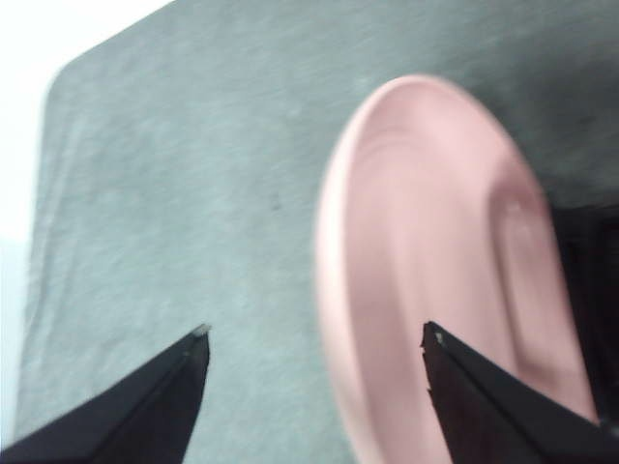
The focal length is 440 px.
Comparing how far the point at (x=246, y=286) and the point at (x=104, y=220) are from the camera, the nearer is the point at (x=246, y=286).
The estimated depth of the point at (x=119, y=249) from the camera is 473 millimeters.
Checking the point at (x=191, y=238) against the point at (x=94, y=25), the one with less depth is the point at (x=191, y=238).
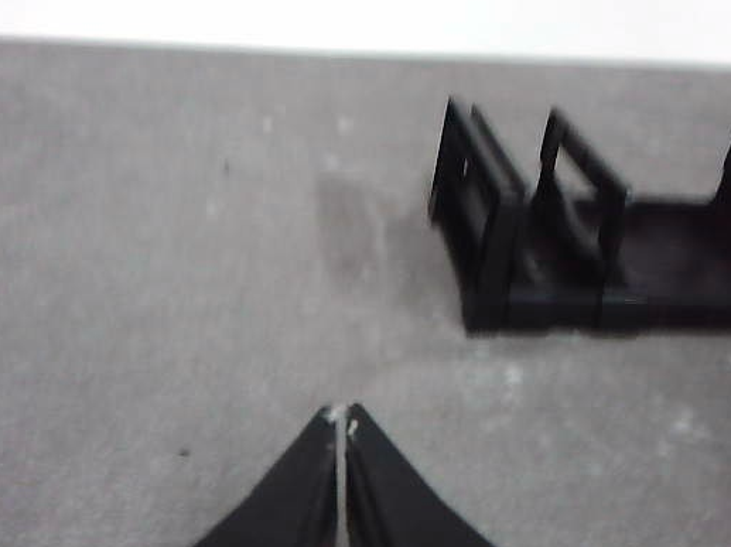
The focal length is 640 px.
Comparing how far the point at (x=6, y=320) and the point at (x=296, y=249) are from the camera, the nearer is the point at (x=6, y=320).
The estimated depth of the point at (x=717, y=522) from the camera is 251 millimeters.
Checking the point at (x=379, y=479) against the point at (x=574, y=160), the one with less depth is the point at (x=379, y=479).
